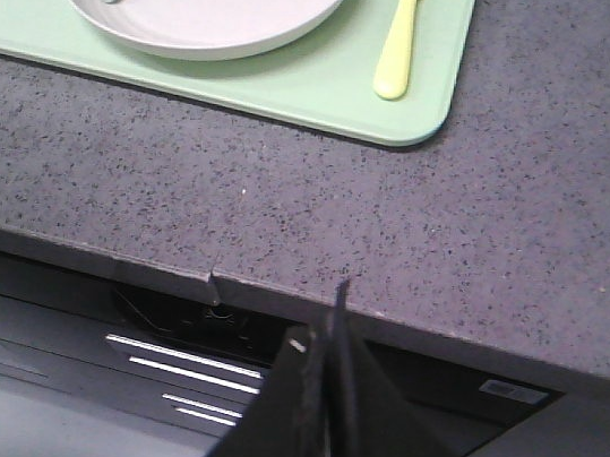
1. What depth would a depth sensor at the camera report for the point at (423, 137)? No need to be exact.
34 cm.
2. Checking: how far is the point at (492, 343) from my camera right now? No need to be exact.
29 cm.
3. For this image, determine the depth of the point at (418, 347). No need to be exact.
31 cm.
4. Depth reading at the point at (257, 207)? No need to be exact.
33 cm.
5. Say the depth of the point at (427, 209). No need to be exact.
33 cm.
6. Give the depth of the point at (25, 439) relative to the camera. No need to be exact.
108 cm.
